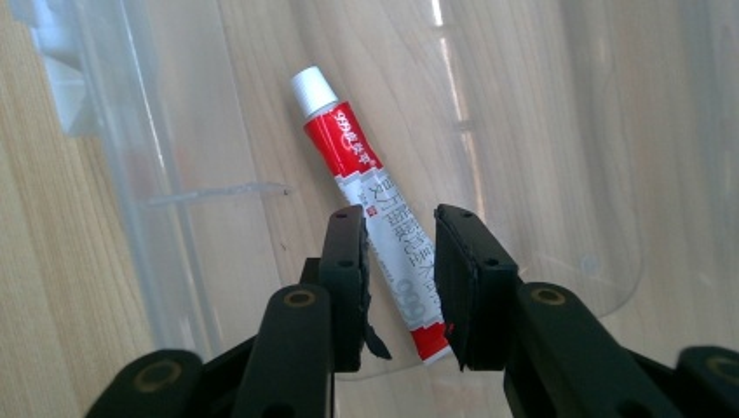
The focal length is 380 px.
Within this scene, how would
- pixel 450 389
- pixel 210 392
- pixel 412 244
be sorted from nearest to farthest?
pixel 210 392, pixel 412 244, pixel 450 389

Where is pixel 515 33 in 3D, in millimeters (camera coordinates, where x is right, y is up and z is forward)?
(67, 81, 173)

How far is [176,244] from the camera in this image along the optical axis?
163 mm

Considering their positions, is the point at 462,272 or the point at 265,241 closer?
the point at 462,272

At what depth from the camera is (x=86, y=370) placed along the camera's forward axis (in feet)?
0.533

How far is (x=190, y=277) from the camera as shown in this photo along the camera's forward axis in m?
0.165

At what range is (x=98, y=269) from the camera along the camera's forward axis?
0.160 meters

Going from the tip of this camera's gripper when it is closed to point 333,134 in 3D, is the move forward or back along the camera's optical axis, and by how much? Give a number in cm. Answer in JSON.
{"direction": "forward", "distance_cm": 3.2}

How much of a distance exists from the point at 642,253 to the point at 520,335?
16.2cm

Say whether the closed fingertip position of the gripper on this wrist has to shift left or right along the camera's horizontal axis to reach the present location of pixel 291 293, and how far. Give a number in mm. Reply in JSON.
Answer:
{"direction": "left", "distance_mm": 23}

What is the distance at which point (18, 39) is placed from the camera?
5.97 inches

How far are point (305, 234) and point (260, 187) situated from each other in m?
0.028

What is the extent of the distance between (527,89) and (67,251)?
21.5cm

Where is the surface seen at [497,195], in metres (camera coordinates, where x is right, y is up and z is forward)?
(0.060, 0.006, 0.178)

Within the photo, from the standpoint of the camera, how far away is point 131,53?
15.6 cm

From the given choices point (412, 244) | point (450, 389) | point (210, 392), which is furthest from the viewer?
point (450, 389)

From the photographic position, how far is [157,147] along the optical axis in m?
0.160

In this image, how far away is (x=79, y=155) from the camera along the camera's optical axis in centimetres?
15.7

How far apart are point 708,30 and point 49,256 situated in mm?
318

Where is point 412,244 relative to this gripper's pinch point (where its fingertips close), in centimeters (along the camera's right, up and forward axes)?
(0.9, -0.8, 4.4)

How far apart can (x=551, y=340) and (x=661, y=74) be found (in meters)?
0.189

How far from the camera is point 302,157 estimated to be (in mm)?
166

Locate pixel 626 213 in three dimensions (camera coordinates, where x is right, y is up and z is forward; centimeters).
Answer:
(12.7, -0.2, 18.5)

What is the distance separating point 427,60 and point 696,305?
18.4 centimetres

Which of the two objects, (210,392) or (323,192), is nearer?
(210,392)

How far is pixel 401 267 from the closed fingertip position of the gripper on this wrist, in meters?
0.048

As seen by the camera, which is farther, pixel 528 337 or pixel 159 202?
pixel 159 202
